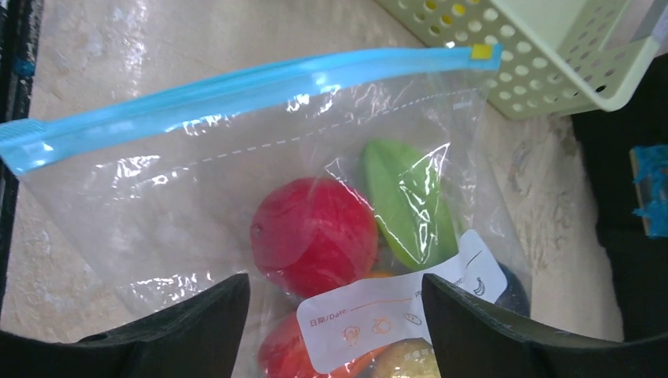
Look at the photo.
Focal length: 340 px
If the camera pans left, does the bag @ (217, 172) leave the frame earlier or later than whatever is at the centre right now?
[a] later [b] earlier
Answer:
a
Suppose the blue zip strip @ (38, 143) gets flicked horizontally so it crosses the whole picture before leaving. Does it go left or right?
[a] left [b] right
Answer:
b
